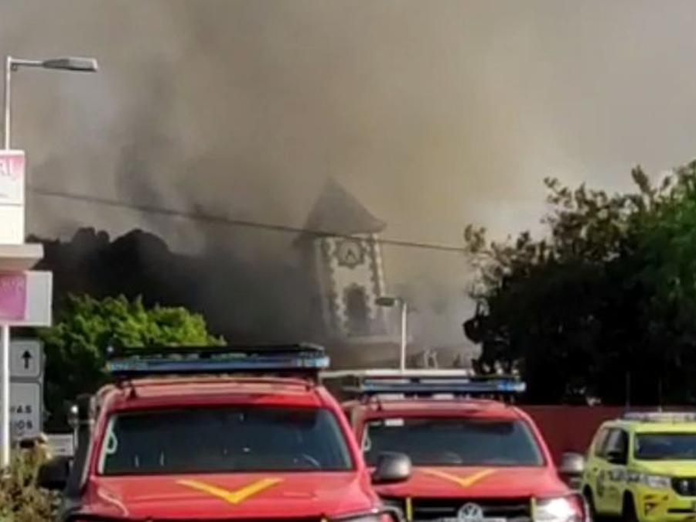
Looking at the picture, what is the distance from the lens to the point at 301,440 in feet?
37.5

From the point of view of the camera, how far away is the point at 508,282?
222ft

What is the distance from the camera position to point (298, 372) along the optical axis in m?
12.4

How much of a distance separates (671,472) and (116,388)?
42.3 feet

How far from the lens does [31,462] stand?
2127 centimetres

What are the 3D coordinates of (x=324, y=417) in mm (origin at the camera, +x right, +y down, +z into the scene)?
(-141, 940, 11636)

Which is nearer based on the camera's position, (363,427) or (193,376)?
(193,376)

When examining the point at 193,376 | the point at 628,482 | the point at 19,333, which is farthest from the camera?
the point at 19,333

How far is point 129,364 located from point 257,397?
136 cm

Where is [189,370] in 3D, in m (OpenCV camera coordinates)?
(-1.02, 0.71, 12.59)

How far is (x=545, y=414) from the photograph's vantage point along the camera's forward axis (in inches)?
1985

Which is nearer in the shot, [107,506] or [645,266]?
[107,506]

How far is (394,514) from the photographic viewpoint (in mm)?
10669

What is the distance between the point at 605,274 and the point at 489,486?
4999 centimetres

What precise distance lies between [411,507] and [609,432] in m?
12.0

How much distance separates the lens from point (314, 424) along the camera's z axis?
11.6 meters

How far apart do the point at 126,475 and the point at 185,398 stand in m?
0.71

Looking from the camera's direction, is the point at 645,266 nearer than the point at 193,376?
No

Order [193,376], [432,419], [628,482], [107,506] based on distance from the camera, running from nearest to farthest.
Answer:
1. [107,506]
2. [193,376]
3. [432,419]
4. [628,482]

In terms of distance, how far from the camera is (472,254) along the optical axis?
73.8 metres

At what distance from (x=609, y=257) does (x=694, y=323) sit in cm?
742

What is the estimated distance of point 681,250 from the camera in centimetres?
5876

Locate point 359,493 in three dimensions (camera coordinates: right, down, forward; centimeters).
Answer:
(7, 126, 1055)
